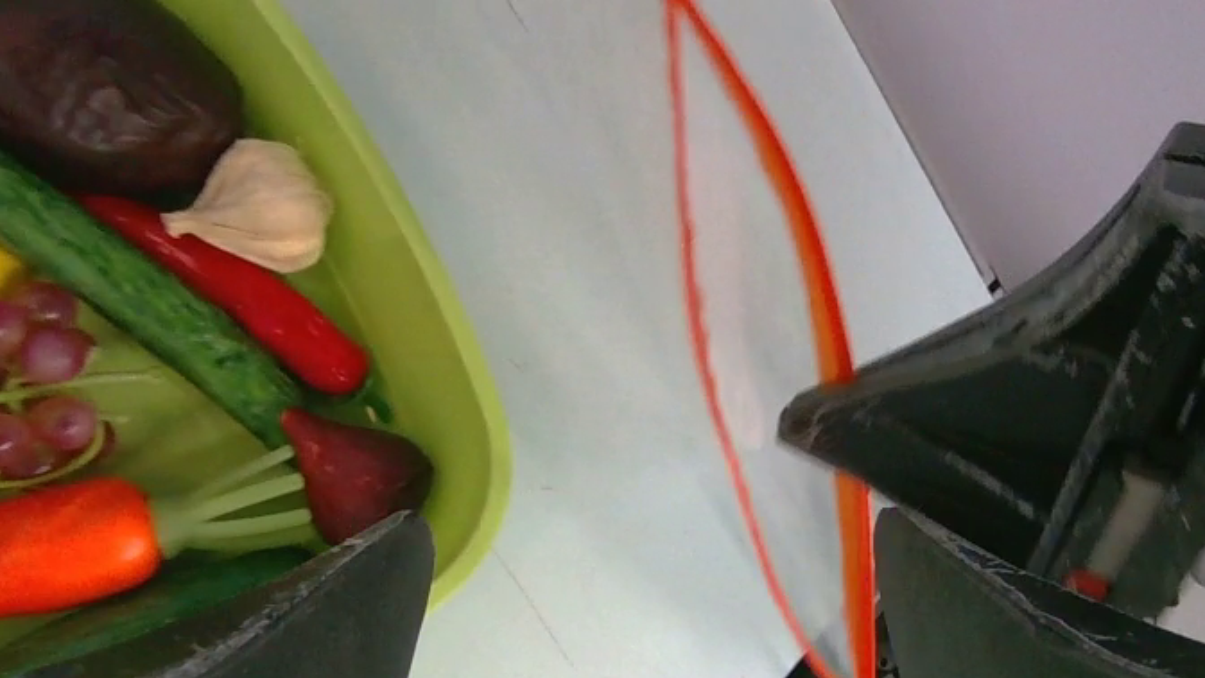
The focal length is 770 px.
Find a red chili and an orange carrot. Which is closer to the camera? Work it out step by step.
Red chili: at (242, 287), depth: about 29.8 cm
Orange carrot: at (52, 547), depth: about 25.0 cm
Comparison: 25.0 < 29.8
Answer: orange carrot
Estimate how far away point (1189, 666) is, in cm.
7.8
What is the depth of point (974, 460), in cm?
19.3
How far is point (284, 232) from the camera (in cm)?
28.7
